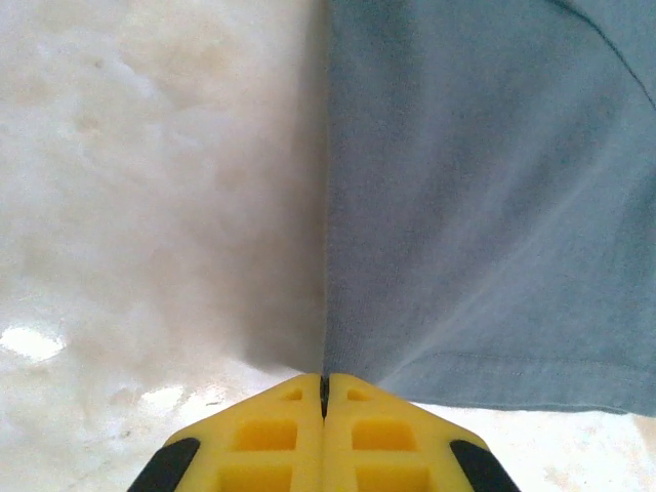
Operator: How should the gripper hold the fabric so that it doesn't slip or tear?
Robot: Grip the edge firmly, lift gently
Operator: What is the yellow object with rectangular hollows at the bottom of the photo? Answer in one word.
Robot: Gripper
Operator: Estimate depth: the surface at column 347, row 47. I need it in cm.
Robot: About 13.8 centimeters
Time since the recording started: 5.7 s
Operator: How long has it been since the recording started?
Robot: It has been 5.7 s since the recording started.
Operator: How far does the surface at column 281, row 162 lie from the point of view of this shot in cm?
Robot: About 13.7 centimeters
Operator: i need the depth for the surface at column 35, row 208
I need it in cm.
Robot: About 11.6 centimeters
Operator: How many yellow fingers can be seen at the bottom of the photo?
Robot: There are two yellow fingers.
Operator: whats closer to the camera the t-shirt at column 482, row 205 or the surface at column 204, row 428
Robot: The surface at column 204, row 428
